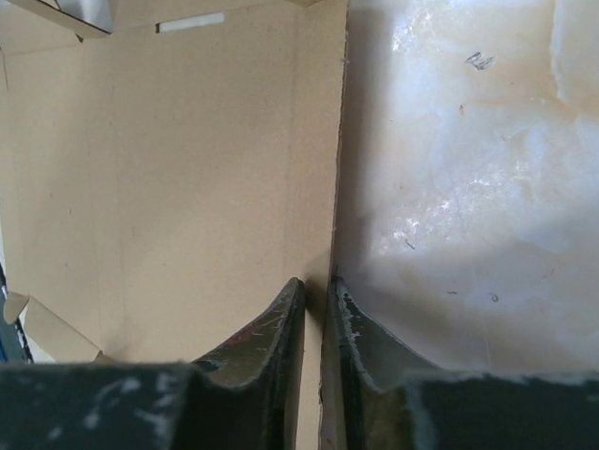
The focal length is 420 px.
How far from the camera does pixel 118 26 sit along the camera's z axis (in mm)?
218

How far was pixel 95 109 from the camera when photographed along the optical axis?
0.801ft

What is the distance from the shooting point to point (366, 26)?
0.129m

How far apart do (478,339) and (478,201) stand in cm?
4.1

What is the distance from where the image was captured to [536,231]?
10.5 cm

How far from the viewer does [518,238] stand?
0.109 metres

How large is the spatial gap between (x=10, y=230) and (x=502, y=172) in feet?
1.285

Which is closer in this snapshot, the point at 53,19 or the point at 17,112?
the point at 53,19

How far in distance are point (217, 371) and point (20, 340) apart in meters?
0.424

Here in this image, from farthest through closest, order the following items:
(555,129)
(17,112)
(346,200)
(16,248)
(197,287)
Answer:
(16,248) > (17,112) > (197,287) > (346,200) > (555,129)

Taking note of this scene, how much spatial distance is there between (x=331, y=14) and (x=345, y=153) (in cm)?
4.5

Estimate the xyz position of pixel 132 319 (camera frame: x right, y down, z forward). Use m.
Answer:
(-0.099, 0.057, 0.253)

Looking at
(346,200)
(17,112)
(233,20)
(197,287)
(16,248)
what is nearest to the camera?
(346,200)

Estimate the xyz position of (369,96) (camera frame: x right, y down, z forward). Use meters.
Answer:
(0.023, -0.041, 0.132)

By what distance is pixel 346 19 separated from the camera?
5.15 inches

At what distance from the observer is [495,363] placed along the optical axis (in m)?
0.117

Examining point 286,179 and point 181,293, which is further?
point 181,293

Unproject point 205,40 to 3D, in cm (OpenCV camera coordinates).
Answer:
(-3.9, -7.7, 17.7)

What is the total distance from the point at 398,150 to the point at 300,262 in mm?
57

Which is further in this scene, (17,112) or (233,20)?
(17,112)

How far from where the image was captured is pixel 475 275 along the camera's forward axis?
0.386 feet

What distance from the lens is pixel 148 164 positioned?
21.8 cm
